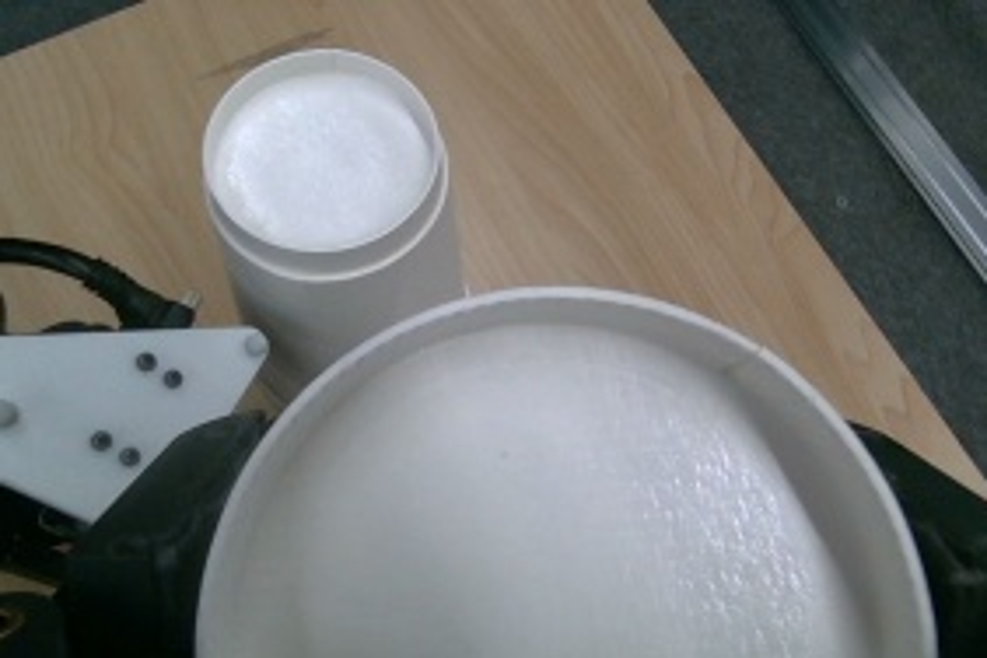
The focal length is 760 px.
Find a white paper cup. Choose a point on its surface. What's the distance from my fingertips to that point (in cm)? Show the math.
Where the fingertips would meet: at (520, 463), depth ≈ 11.2 cm
White paper cup: at (323, 148), depth ≈ 19.3 cm
Ahead = object depth − fingertip depth = 19.3 − 11.2 = 8.1 cm
Right of the fingertips ≈ -4.3 cm
Down from the fingertips ≈ -7.5 cm
Distance = √(ahead² + right² + down²) = √(8.1² + (-4.3)² + (-7.5)²) = 11.8 cm
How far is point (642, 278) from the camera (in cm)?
45.1
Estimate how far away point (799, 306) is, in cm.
44.9
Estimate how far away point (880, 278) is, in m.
1.18
